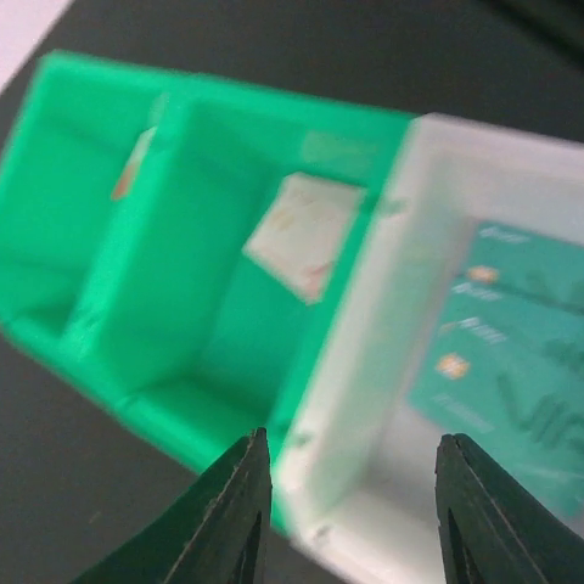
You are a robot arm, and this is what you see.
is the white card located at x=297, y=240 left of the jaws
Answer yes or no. Yes
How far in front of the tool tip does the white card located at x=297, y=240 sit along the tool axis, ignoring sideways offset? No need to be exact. 0.18 m more.
